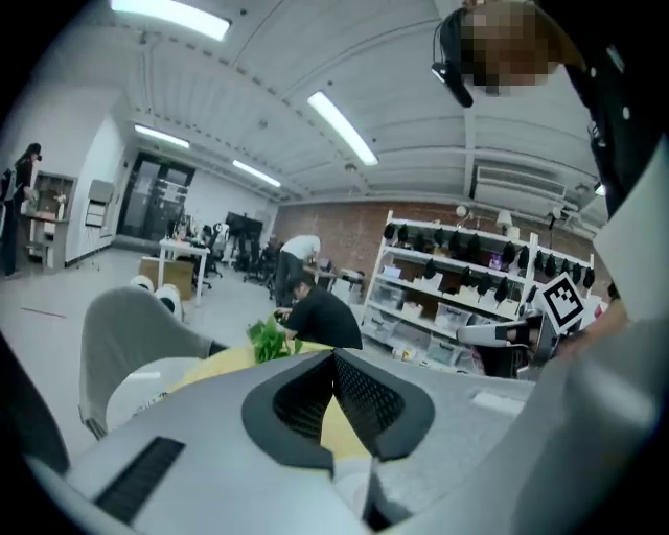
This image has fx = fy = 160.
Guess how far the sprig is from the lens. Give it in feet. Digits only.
1.2
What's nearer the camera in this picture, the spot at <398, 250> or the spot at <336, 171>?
spot at <398, 250>
